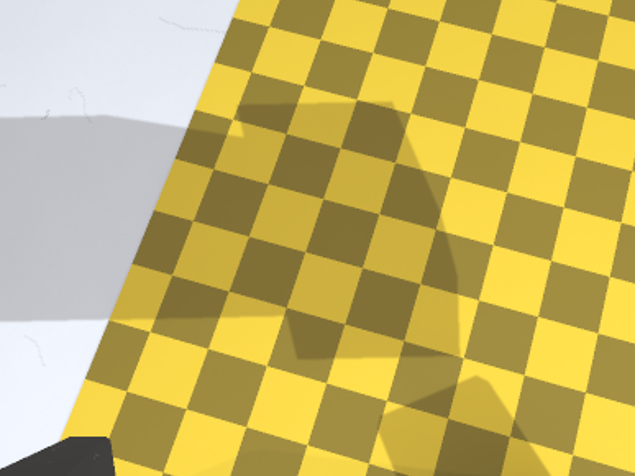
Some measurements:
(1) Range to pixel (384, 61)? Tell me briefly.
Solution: That's 209 millimeters.
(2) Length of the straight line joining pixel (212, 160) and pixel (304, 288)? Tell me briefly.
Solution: Close to 42 millimeters.
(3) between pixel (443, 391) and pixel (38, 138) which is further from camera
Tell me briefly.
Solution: Pixel (38, 138) is the more distant one.
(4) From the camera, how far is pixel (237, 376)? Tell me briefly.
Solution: Estimated at 184 millimeters.
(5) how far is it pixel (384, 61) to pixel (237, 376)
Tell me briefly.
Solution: I'd say 91 millimeters.
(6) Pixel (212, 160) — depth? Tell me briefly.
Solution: Roughly 203 millimeters.
